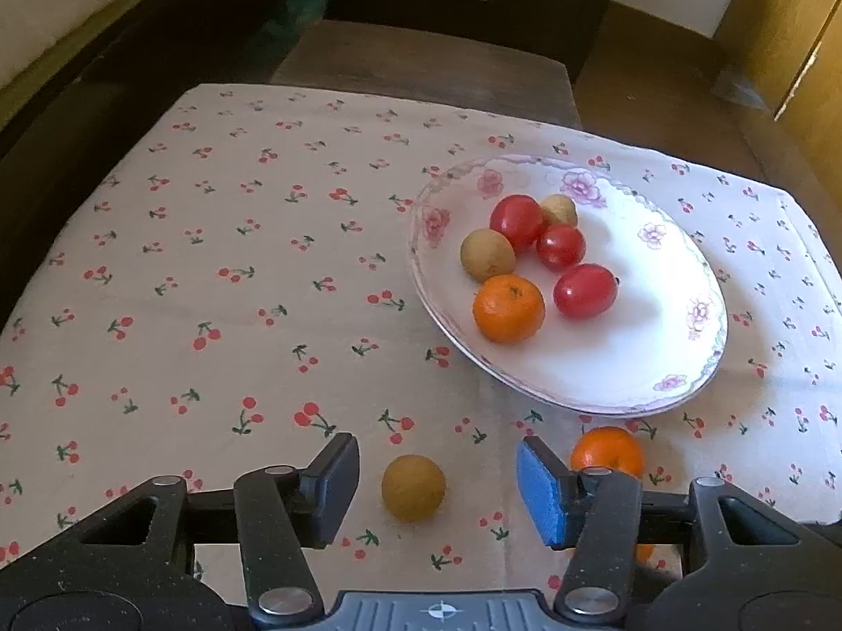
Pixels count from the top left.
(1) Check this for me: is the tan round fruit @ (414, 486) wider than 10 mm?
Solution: Yes
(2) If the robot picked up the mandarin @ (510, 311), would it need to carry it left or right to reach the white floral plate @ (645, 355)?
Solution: Right
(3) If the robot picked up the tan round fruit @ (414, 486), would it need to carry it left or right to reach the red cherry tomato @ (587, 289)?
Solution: Right
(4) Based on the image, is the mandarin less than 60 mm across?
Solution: Yes
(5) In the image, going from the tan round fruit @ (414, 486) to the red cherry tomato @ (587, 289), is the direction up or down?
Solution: Up
